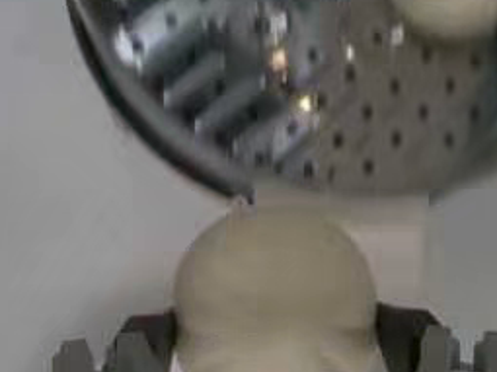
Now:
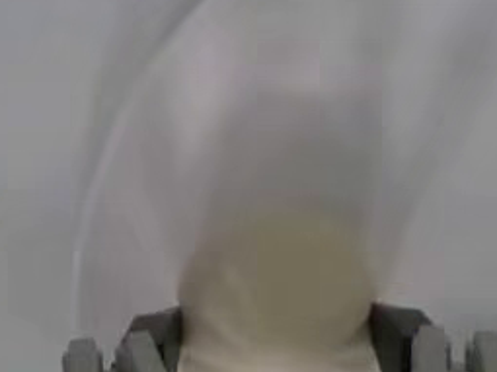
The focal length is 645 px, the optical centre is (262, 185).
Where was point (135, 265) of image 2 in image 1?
out of view
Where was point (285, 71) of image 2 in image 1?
out of view
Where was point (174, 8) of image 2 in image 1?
out of view
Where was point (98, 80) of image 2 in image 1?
out of view
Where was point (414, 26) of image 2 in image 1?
out of view
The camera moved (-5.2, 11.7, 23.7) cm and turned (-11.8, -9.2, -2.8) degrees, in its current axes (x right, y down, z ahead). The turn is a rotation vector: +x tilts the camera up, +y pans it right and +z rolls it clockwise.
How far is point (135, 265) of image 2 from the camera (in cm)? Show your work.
In image 1: out of view, so can't triangulate
Depth ~ 24.3 cm
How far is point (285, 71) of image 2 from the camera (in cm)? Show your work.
In image 1: out of view, so can't triangulate
Depth ~ 24.5 cm
